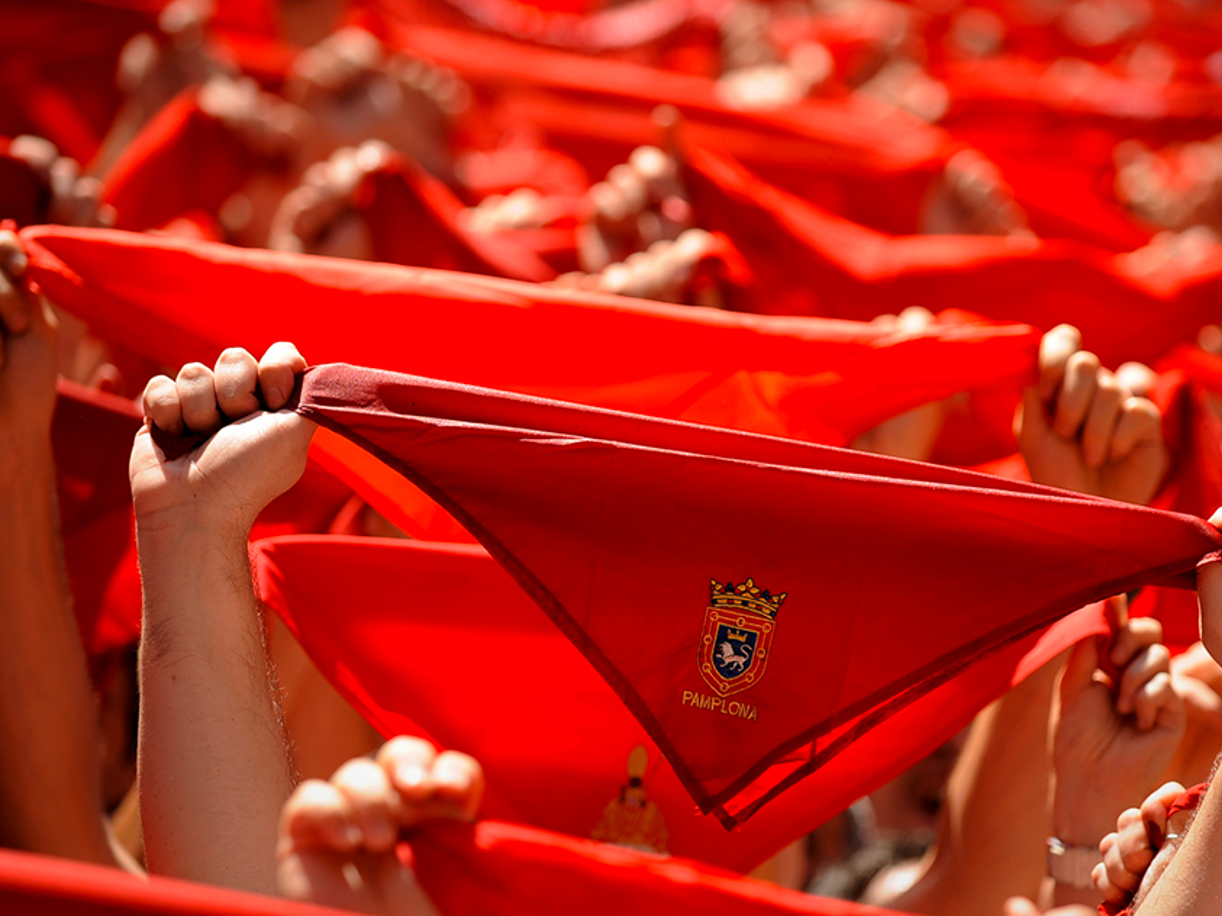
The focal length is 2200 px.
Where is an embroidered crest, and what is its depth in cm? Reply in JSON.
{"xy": [737, 636], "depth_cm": 114.7}
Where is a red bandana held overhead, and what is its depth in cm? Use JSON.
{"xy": [510, 336], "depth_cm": 132.7}
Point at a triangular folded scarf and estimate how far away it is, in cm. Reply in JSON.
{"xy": [753, 564], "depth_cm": 114.1}
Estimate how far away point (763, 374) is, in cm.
135.2
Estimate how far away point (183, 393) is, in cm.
110.4
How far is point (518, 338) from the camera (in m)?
1.328
